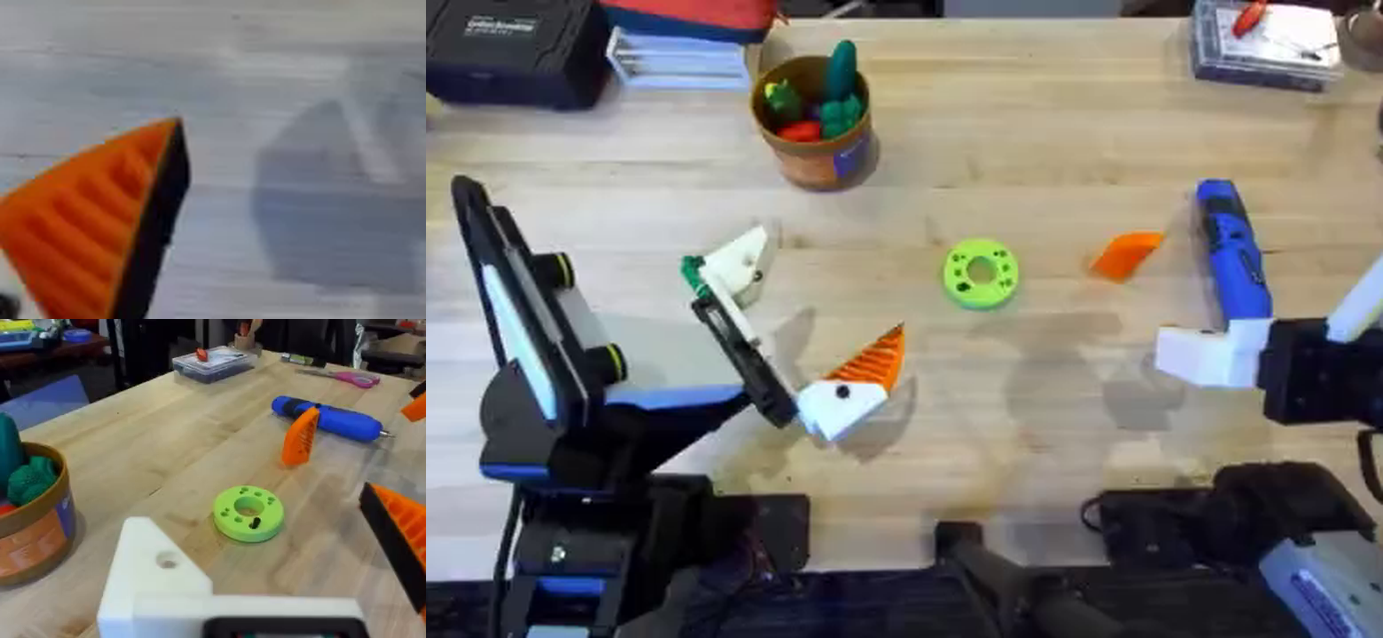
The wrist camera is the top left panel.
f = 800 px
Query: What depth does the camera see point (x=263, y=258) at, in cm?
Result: ~33.8 cm
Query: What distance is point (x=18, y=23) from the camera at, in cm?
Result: ~35.4 cm
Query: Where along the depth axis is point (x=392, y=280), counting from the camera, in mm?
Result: ~325 mm
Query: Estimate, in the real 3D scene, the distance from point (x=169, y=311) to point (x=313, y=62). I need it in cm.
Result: ~12.2 cm
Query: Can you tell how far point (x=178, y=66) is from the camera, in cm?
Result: ~33.8 cm
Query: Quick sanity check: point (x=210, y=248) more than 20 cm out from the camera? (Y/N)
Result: Y
